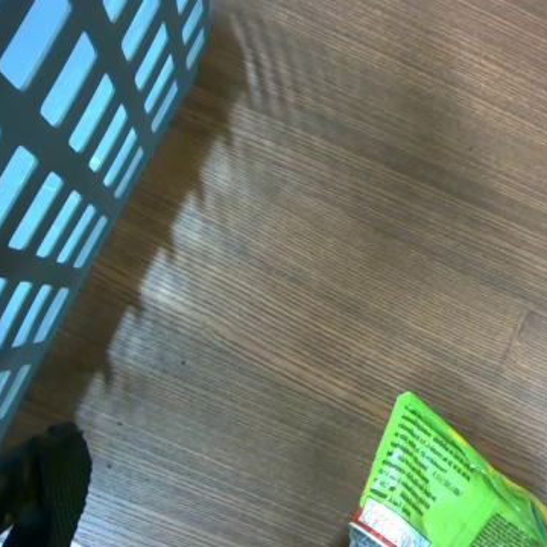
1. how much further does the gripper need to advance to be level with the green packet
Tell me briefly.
Around 104 millimeters to go.
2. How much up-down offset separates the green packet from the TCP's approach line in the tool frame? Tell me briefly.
I'd say 141 millimeters down.
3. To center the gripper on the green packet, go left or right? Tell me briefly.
Right, judging by the image.
